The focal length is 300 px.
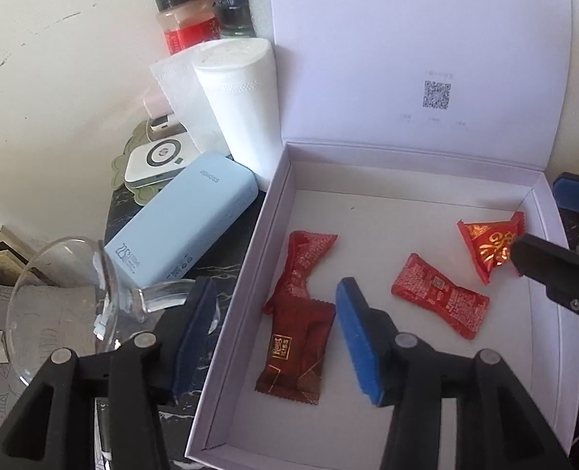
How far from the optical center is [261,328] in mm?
195

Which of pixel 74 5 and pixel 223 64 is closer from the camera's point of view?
pixel 223 64

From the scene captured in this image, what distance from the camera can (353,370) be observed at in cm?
17.8

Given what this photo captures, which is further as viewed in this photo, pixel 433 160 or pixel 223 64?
pixel 433 160

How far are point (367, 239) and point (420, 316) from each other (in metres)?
0.07

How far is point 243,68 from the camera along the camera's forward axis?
160 millimetres

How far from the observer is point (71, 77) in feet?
0.89

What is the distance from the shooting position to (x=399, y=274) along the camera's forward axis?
0.20 metres

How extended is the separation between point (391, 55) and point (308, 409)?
0.765 ft

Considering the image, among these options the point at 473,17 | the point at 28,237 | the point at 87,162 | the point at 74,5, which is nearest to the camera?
the point at 473,17

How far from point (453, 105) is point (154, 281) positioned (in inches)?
9.80

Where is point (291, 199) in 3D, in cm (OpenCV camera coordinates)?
(0.1, -2.9, 24.2)

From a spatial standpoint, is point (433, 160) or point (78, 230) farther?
point (78, 230)

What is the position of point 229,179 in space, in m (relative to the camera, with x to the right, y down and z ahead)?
(-0.050, -0.047, 0.244)

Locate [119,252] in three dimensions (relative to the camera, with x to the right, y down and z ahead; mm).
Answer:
(-141, 18, 218)

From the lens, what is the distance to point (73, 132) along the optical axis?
33.7 cm

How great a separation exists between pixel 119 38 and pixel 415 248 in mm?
390

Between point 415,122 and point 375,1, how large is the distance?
0.09 metres

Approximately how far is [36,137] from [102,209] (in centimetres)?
19.2

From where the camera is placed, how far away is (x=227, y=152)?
10.53 inches

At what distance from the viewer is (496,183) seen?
0.20m

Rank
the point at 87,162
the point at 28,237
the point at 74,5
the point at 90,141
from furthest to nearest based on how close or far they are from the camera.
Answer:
the point at 28,237, the point at 87,162, the point at 90,141, the point at 74,5

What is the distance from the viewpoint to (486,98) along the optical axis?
153 millimetres
